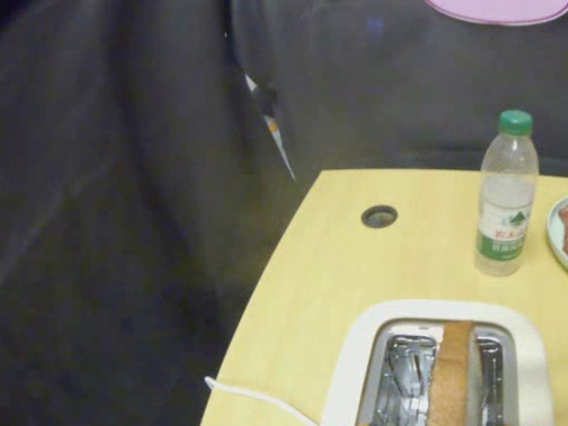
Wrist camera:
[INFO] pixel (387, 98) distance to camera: 691 millimeters
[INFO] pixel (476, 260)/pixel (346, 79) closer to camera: Pixel (476, 260)
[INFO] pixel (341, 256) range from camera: 509 millimeters
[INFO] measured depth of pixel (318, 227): 586 millimeters
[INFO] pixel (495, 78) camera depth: 570 millimeters
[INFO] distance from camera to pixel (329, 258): 513 millimeters
